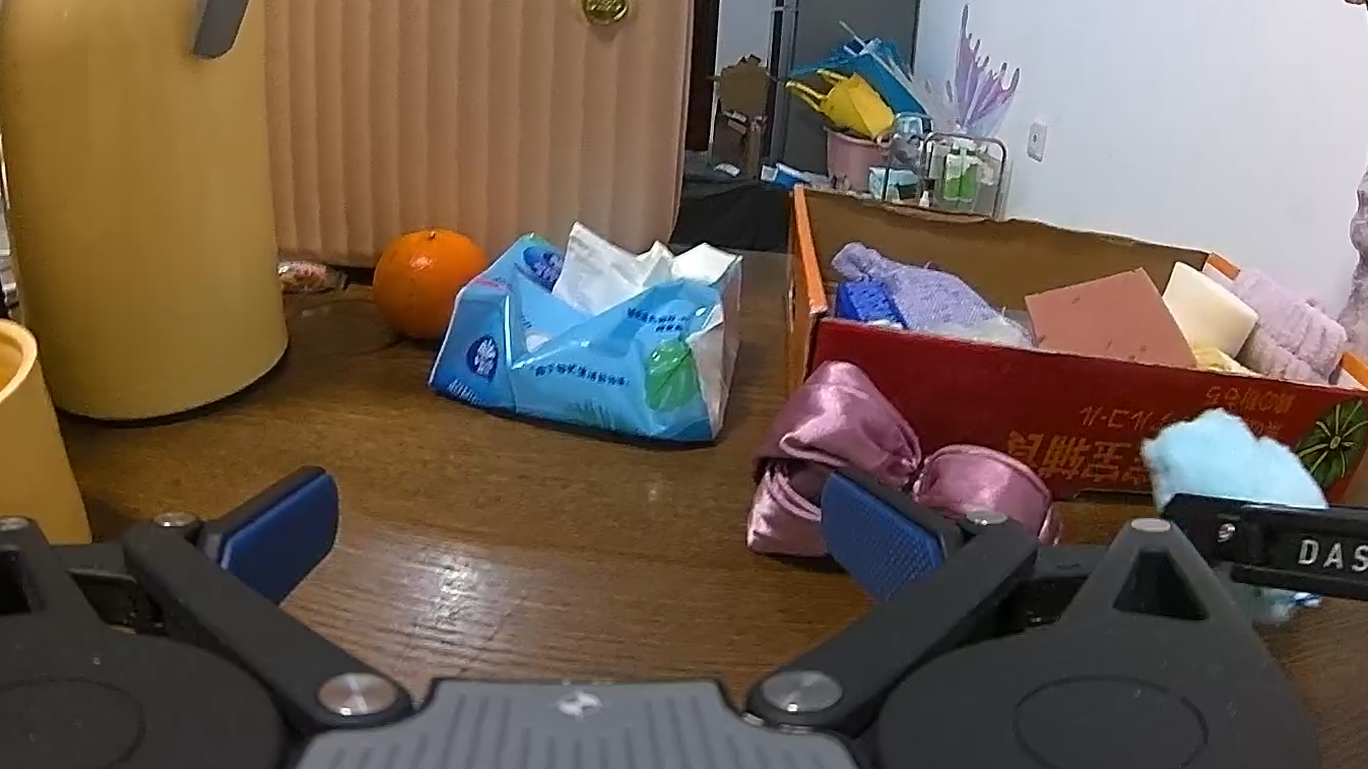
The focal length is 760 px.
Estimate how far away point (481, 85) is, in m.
0.42
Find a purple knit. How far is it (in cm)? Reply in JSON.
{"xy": [932, 298], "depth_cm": 38.1}
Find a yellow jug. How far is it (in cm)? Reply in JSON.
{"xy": [126, 13], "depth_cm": 24.7}
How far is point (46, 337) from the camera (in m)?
0.29
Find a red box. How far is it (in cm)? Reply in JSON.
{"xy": [1073, 417], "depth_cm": 25.8}
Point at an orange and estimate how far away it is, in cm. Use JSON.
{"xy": [419, 274], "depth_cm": 38.5}
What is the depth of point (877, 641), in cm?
6.7
